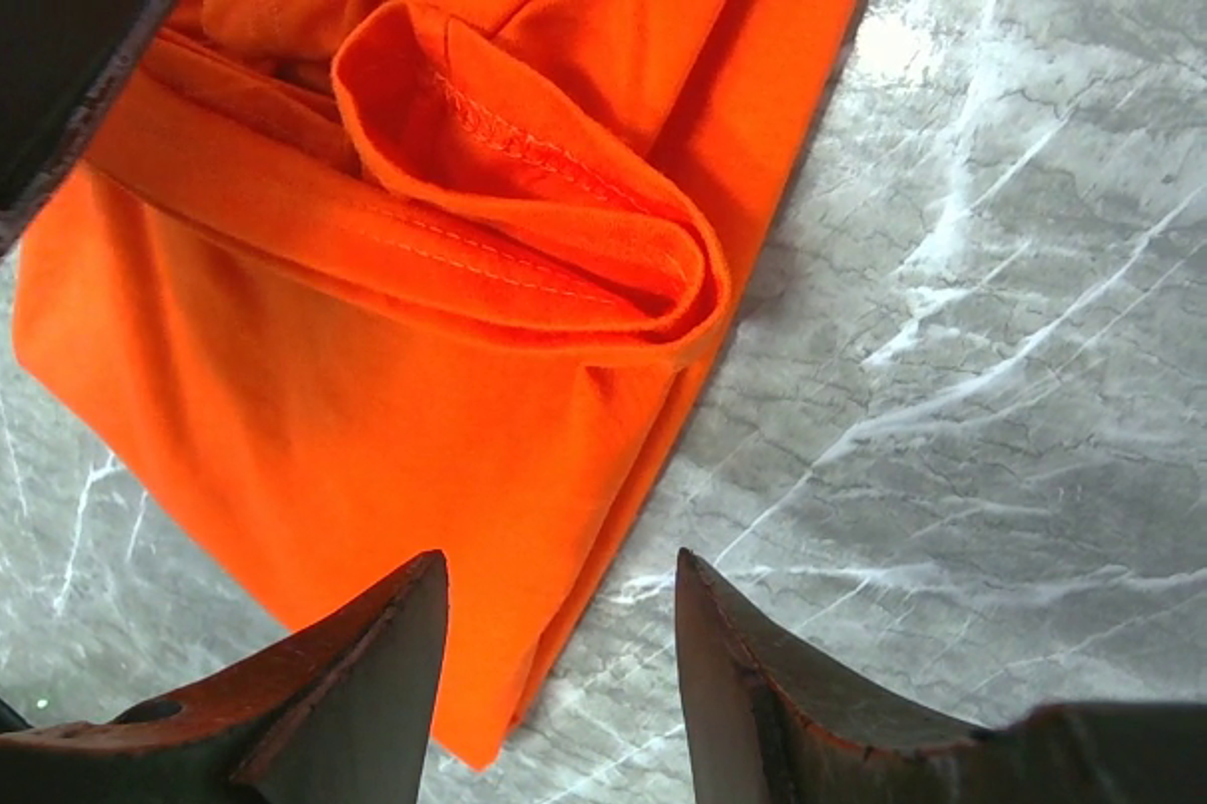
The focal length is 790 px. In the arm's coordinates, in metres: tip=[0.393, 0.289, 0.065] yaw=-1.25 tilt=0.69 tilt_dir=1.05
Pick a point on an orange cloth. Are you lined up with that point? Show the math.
Orange cloth: at (385, 307)
Going straight down, the gripper lands at: (653, 491)
Gap right in the image ≈ -0.053 m
Gap up in the image ≈ 0.043 m
Image right, in the arm's axes = (cos(yaw), sin(yaw)) = (cos(-1.25), sin(-1.25)) = (0.315, -0.949)
Image up, in the arm's axes = (-sin(yaw), cos(yaw)) = (0.949, 0.315)
Move = gap right × image right + gap up × image up = -0.053 × (0.315, -0.949) + 0.043 × (0.949, 0.315) = (0.024, 0.064) m
Goal = tip + move = (0.393, 0.289) + (0.024, 0.064) = (0.417, 0.353) m
Distance to move = √(0.024² + 0.064²) = 0.068 m
Lined up (within 0.02 m)? 0.068 ≥ 0.02, so no
